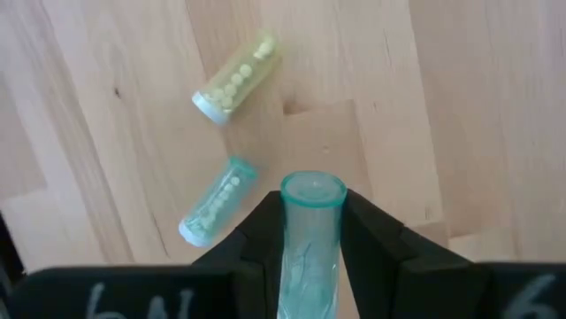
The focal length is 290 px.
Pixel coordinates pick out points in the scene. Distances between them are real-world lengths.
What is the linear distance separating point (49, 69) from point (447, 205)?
0.302 m

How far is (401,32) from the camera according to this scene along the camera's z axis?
0.619 ft

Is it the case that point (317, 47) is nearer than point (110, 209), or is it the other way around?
point (317, 47)

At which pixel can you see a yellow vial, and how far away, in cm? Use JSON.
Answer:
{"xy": [236, 74], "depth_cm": 19.5}

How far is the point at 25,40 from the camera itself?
20.4 cm

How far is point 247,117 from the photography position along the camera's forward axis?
203mm

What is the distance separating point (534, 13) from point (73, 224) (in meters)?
0.358

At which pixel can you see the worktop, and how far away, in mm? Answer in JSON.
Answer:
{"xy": [460, 105], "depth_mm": 194}

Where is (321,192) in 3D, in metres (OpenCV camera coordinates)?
(0.013, 0.011, 0.097)

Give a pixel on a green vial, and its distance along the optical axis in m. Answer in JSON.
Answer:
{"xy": [217, 203], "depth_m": 0.214}

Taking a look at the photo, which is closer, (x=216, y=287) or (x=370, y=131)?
(x=216, y=287)

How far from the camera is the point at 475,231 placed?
0.207 meters

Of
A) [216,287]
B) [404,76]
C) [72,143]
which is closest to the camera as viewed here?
[216,287]

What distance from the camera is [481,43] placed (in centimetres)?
18.7

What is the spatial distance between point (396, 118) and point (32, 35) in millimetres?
263

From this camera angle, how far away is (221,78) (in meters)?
0.197

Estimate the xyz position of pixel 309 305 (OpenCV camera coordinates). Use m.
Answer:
(0.010, 0.052, 0.102)

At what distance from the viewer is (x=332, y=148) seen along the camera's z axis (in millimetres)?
203

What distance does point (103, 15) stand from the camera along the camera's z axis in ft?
0.650

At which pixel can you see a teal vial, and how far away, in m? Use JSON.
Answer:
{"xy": [311, 232], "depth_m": 0.094}

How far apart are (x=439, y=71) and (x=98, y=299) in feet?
0.706
